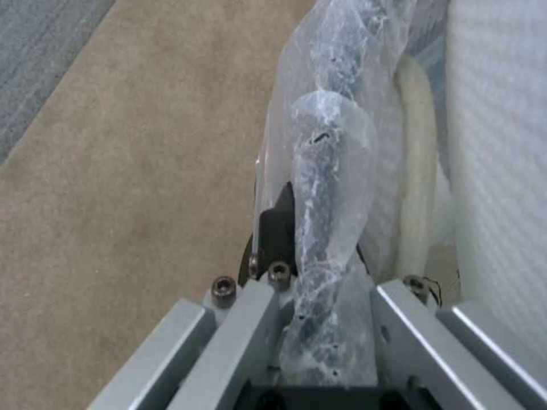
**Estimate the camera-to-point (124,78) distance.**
From where the picture was taken, point (124,78) is about 58.0 cm away.

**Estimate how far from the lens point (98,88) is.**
The range from the camera to point (98,88) is 56.3 cm.

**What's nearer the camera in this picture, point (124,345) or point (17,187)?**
When point (124,345) and point (17,187) are compared by distance to the camera, the closer is point (124,345).

